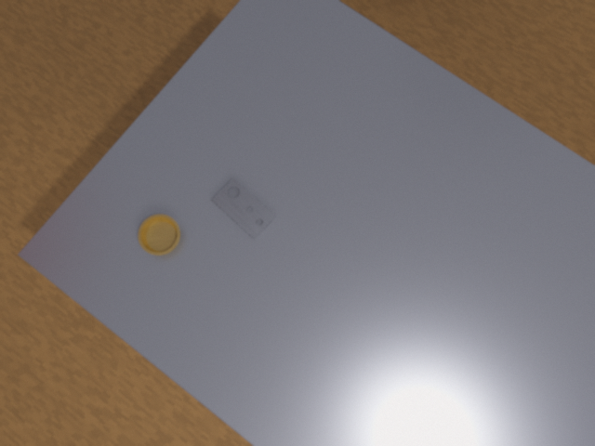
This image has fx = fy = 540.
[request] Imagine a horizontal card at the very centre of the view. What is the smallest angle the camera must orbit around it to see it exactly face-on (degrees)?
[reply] 13
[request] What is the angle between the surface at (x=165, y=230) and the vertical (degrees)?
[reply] 90
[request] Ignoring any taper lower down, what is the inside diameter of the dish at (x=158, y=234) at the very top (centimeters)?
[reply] 6.3
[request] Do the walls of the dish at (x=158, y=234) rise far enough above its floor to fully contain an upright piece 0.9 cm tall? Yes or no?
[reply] yes
